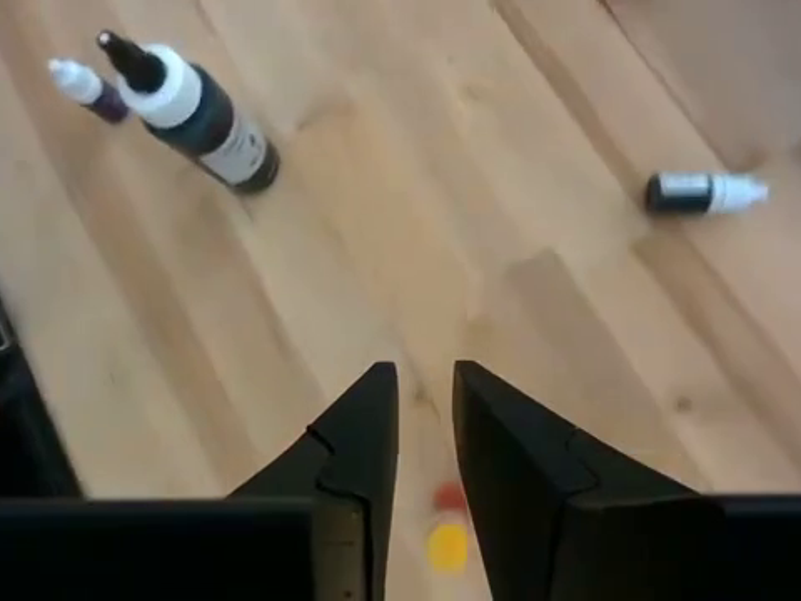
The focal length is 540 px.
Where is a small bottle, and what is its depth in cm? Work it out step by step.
Pixel: (171, 90)
Edge pixels: (157, 136), (214, 80)
Size in the image = sqrt((214 - 157)^2 + (136 - 80)^2) = 80 px
True size ≈ 3.2 cm
Distance from the camera = focal length * true size / size in the image = 540 * 3.2 / 80 = 21.6 cm
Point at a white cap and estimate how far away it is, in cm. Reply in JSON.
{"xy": [77, 80], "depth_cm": 27.4}
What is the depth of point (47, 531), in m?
0.03
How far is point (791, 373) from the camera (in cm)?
23.7
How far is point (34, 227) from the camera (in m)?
0.31
